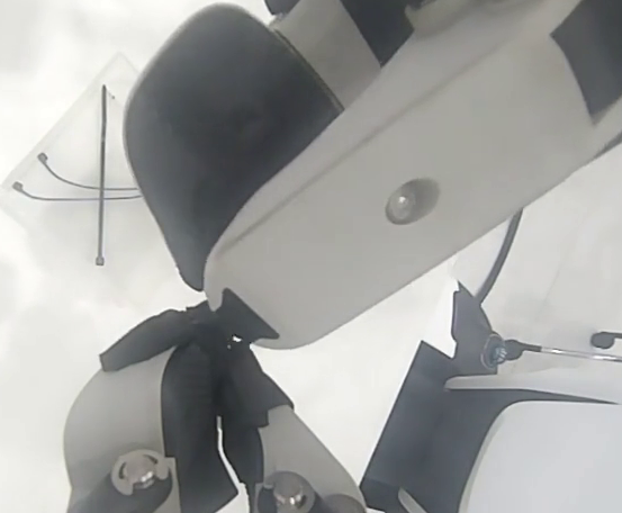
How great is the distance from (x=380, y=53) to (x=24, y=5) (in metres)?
0.248

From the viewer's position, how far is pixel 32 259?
269 mm

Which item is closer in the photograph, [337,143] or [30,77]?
[337,143]

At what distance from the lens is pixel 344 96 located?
10.3 cm

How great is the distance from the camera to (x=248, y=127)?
0.080 m

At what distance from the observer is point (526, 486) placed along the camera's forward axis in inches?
16.27

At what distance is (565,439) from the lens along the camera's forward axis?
0.420m

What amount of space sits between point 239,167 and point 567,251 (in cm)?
191.1

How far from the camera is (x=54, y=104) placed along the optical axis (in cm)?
28.1

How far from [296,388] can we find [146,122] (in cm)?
32.3

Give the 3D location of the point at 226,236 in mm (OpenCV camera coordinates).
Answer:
(-13, -2, 76)

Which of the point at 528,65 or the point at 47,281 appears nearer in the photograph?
the point at 528,65

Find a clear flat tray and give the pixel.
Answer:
(29, 185)

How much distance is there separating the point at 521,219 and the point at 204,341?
1681mm

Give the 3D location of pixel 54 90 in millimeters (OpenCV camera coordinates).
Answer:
(-143, -88, 281)

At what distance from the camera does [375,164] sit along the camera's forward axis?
71mm

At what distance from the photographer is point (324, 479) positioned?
0.093 m

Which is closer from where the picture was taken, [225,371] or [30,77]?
[225,371]
